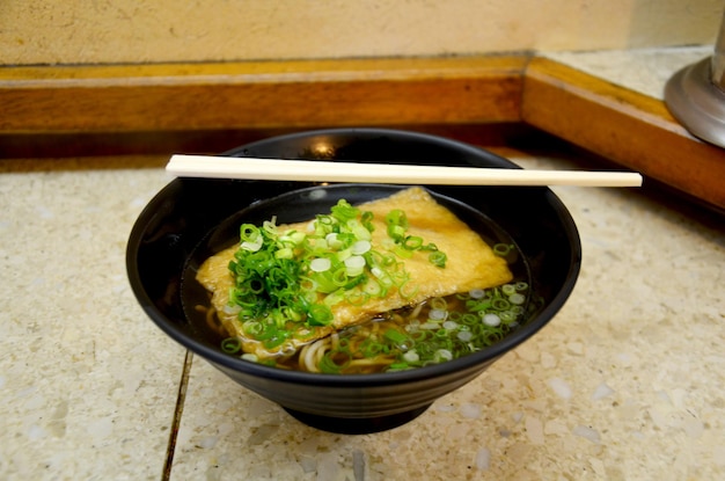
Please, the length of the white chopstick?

195 millimeters

